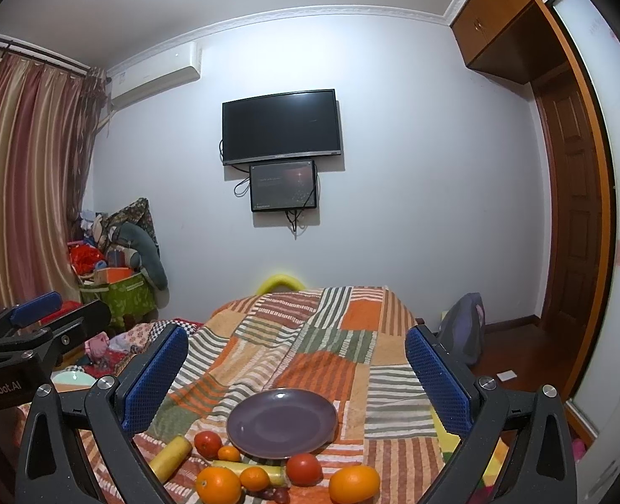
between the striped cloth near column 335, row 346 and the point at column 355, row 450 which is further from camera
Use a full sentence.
Of the striped cloth near column 335, row 346 and the point at column 355, row 450, the one sitting further away is the striped cloth near column 335, row 346.
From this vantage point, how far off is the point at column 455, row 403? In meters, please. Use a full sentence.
The camera sees the point at column 455, row 403 at a depth of 0.070 meters.
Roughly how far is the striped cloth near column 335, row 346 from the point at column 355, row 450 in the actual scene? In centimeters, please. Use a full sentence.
In the real scene, the striped cloth near column 335, row 346 and the point at column 355, row 450 are separated by 33.2 centimeters, point to point.
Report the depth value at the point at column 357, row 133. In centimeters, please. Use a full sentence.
The point at column 357, row 133 is at a depth of 145.0 centimeters.
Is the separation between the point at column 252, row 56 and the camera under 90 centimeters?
no
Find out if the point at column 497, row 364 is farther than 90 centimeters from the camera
yes
